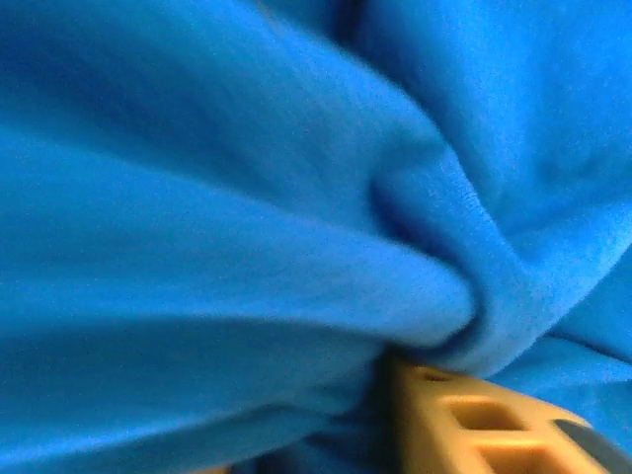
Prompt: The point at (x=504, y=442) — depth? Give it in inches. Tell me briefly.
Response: The point at (x=504, y=442) sits 2.3 inches from the camera.

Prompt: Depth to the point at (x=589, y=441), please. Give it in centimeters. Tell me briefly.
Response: The z-distance from the camera to the point at (x=589, y=441) is 5.8 centimeters.

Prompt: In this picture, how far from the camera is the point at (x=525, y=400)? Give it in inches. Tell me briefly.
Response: Along the camera's viewing axis, the point at (x=525, y=400) is 2.8 inches out.

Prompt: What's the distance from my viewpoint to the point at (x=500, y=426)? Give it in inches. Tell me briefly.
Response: From the lens, the point at (x=500, y=426) is about 2.8 inches away.

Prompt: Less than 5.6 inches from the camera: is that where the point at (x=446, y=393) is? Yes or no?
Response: Yes

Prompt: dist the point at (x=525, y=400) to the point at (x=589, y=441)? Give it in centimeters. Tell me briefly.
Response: Going straight from the point at (x=525, y=400) to the point at (x=589, y=441) covers 1.2 centimeters.

